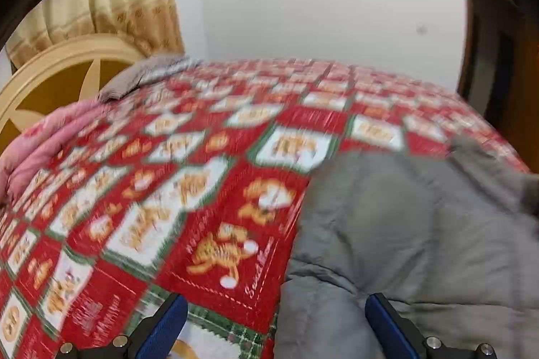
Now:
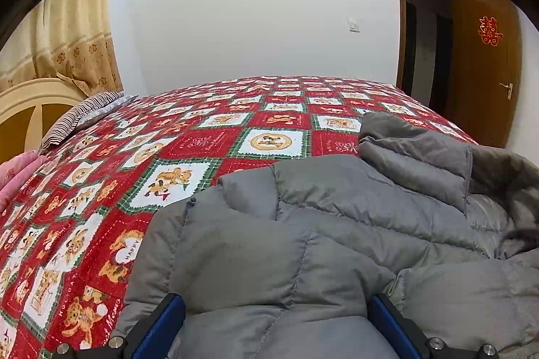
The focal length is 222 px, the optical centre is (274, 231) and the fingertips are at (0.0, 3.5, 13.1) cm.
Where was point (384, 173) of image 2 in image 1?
[468, 179]
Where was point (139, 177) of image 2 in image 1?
[259, 134]
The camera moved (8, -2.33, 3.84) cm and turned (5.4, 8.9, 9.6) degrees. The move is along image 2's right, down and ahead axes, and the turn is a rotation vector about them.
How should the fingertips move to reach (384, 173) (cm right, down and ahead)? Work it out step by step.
Same point in image 1: (468, 179)
Lens distortion: too large to triangulate
Depth ≈ 16.8 cm
Right of the camera ≈ 9.4 cm
Down from the camera ≈ -4.9 cm
Offset = (right, down, depth) − fingertips = (9.4, -4.9, 16.8) − (0.0, 3.5, 13.1) = (9.4, -8.4, 3.7) cm
Is that point where the fingertips would close? no
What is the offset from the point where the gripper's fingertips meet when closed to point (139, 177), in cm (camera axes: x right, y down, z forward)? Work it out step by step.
Same point in image 1: (259, 134)
Lens distortion: too large to triangulate
Depth ≈ 21.7 cm
Right of the camera ≈ -15.6 cm
Down from the camera ≈ -6.3 cm
Offset = (right, down, depth) − fingertips = (-15.6, -6.3, 21.7) − (0.0, 3.5, 13.1) = (-15.6, -9.8, 8.6) cm
Is that point where the fingertips would close? no
